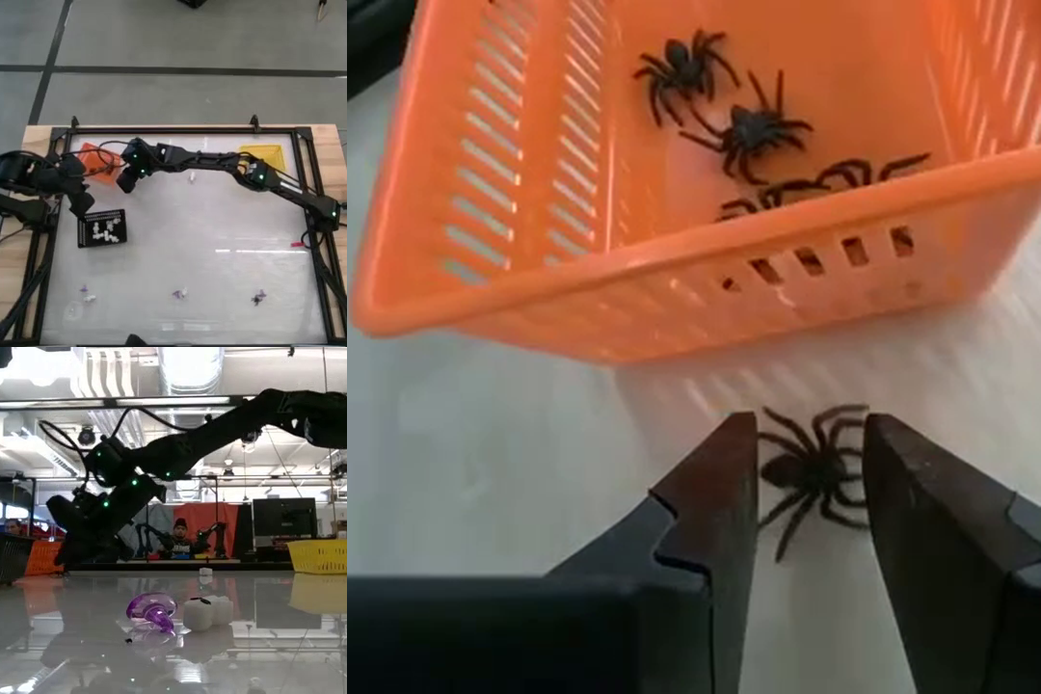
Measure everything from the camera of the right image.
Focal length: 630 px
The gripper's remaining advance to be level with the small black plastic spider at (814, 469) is 1.2 centimeters.
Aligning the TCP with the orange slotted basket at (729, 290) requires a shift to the left.
